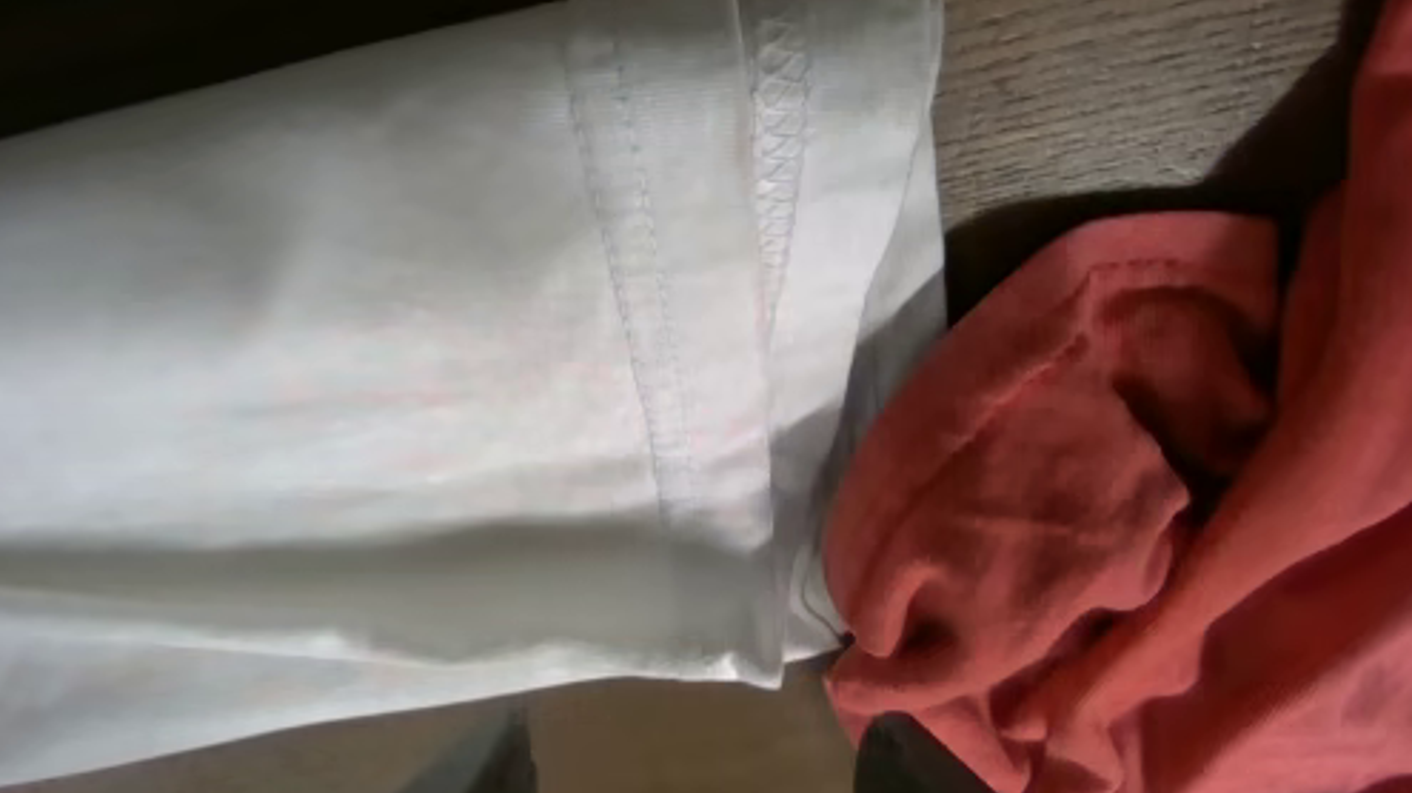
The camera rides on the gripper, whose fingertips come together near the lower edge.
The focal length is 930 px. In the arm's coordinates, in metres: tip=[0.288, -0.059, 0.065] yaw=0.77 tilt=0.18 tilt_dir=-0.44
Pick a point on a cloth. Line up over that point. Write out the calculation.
Cloth: pixel (338, 372)
Going straight down, the gripper lands at: (670, 418)
Gap right in the image: about -0.046 m
Gap up in the image: about 0.014 m
Image right, in the arm's axes = (cos(yaw), sin(yaw)) = (cos(0.77), sin(0.77)) = (0.718, 0.696)
Image up, in the arm's axes = (-sin(yaw), cos(yaw)) = (-0.696, 0.718)
Move = gap right * image right + gap up * image up = -0.046 * (0.718, 0.696) + 0.014 * (-0.696, 0.718) = (-0.043, -0.022) m
New position = tip + move = (0.288, -0.059) + (-0.043, -0.022) = (0.245, -0.081) m
Distance to move = sqrt((-0.043)^2 + (-0.022)^2) = 0.048 m
Lined up before the move (within 0.02 m)? 0.048 >= 0.02, so no
